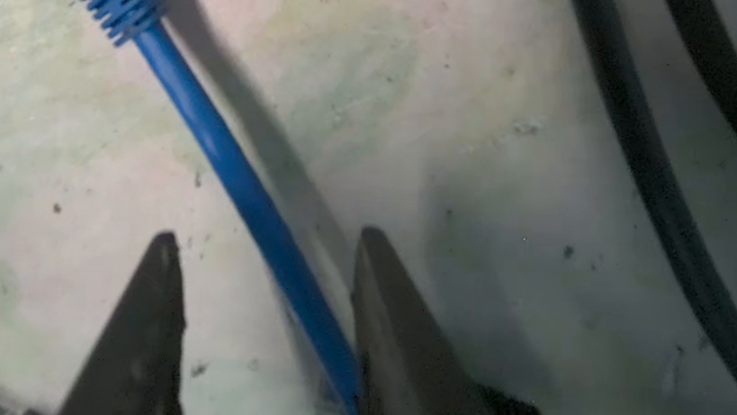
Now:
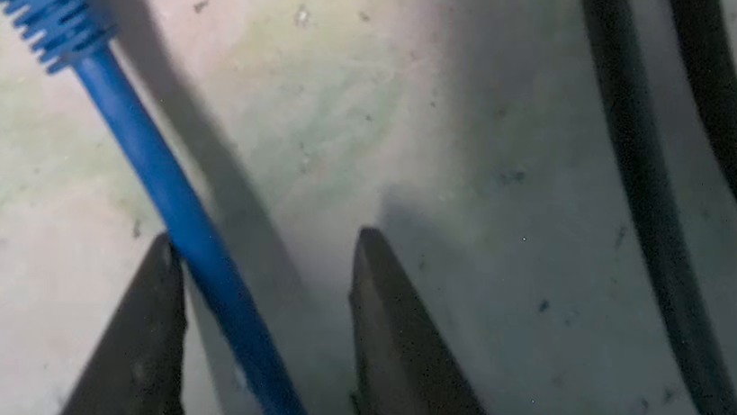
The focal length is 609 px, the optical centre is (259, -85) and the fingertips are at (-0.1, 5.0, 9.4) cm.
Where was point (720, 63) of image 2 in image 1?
[704, 17]
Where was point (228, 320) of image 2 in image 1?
[275, 264]
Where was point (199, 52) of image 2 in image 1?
[240, 28]
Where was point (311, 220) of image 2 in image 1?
[344, 172]
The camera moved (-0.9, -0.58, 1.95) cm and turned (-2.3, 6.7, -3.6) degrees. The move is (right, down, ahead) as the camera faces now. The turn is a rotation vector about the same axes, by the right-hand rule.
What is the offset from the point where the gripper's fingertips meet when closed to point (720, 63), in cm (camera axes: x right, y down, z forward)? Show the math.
Same point in image 1: (704, 17)
Lens distortion: small
Corrected for the turn = (704, 17) rotated by (2.3, -6.7, 3.6) degrees = (595, 9)
Disparity in x = 595 − 720 = -125 px
Pixels from centre = 595 − 259 = 336 px
Depth = (focal length × move right − pixels from centre × move ahead) ÷ disparity = (609 × (-0.9) − 336 × 1.95) ÷ (-125) = (-548.1 − 655.2) ÷ (-125) = -1203.3 ÷ (-125) = 9.6 cm
Right of the camera = (x − centre x) × depth ÷ focal length = (720 − 259) × 9.6 ÷ 609 = 7.3 cm
Down from the camera = (y − centre y) × depth ÷ focal length = (63 − (-85)) × 9.6 ÷ 609 = 2.3 cm
From the fingertips = (right, down, depth) − fingertips = (7.3, 2.3, 9.6) − (-0.1, 5.0, 9.4) = (7.4, -2.7, 0.2) cm
Between the fingers? no
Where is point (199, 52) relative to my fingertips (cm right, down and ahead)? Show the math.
Same point in image 1: (240, 28)
Lens distortion: small
Corrected for the turn = (240, 28) rotated by (2.3, -6.7, 3.6) degrees = (162, 0)
Disparity in y = 0 − 52 = -52 px
Pixels from centre = 0 − (-85) = 85 px
Depth = (focal length × move down − pixels from centre × move ahead) ÷ disparity = (609 × (-0.58) − 85 × 1.95) ÷ (-52) = (-353.22 − 165.75) ÷ (-52) = -518.97 ÷ (-52) = 10.0 cm
Right of the camera = (x − centre x) × depth ÷ focal length = (199 − 259) × 10.0 ÷ 609 = -1.0 cm
Down from the camera = (y − centre y) × depth ÷ focal length = (52 − (-85)) × 10.0 ÷ 609 = 2.2 cm
From the fingertips = (right, down, depth) − fingertips = (-1.0, 2.2, 10.0) − (-0.1, 5.0, 9.4) = (-0.9, -2.8, 0.6) cm
Between the fingers? no
